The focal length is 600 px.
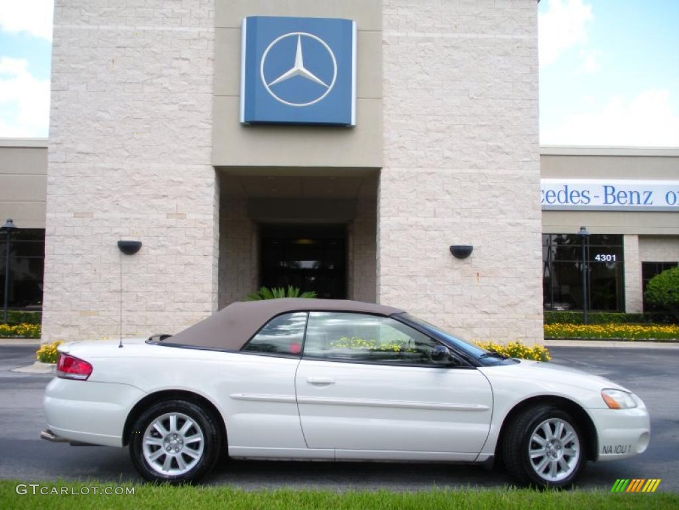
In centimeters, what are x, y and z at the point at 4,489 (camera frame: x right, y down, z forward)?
(-236, 166, 422)

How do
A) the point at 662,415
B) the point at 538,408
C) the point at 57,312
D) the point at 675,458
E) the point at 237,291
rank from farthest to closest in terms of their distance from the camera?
the point at 237,291, the point at 57,312, the point at 662,415, the point at 675,458, the point at 538,408

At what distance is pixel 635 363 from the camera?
47.0ft

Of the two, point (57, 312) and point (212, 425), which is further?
point (57, 312)

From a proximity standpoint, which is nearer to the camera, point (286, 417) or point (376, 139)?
point (286, 417)

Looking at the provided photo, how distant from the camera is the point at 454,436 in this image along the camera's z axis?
4719 mm

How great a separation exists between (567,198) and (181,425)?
70.6ft

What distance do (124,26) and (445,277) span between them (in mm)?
8693

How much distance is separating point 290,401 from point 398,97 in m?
9.48

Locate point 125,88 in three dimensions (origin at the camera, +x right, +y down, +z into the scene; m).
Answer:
(-4.51, -3.50, 12.62)

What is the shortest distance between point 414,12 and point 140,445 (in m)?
11.3

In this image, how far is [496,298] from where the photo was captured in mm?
12664

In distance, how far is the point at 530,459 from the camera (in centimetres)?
468

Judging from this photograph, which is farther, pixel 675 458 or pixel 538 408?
pixel 675 458

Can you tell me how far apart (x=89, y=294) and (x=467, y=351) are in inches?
378

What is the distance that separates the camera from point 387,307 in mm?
5297

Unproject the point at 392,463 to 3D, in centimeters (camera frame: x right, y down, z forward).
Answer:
(49, 192, 552)

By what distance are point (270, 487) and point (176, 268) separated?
8.39m

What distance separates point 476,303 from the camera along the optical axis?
12.6 m

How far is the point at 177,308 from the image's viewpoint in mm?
12406

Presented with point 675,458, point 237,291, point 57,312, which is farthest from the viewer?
point 237,291

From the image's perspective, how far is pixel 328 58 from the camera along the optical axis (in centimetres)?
1247

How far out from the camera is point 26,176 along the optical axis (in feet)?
74.0
